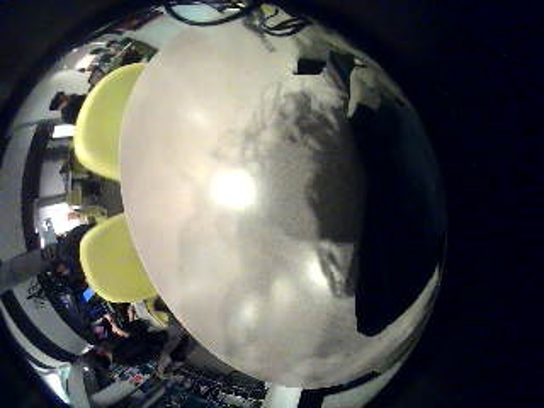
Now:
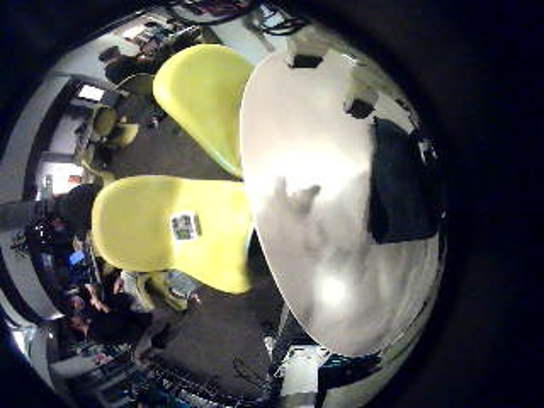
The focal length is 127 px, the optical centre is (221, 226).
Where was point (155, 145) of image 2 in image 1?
hidden
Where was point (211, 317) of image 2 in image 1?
hidden
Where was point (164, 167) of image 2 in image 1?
hidden
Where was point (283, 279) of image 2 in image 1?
[196, 336]
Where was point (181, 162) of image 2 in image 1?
hidden
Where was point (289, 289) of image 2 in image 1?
[207, 345]
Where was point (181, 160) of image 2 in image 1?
hidden
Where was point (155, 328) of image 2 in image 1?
[172, 344]
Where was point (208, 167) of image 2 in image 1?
hidden
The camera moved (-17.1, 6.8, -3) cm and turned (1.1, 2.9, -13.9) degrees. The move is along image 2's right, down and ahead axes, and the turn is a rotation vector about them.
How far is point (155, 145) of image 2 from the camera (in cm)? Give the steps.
Same point in image 1: hidden, so can't triangulate
Depth by eye: about 140.0 cm
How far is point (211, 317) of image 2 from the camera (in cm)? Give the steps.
Same point in image 1: hidden, so can't triangulate
Depth by eye: about 118.3 cm
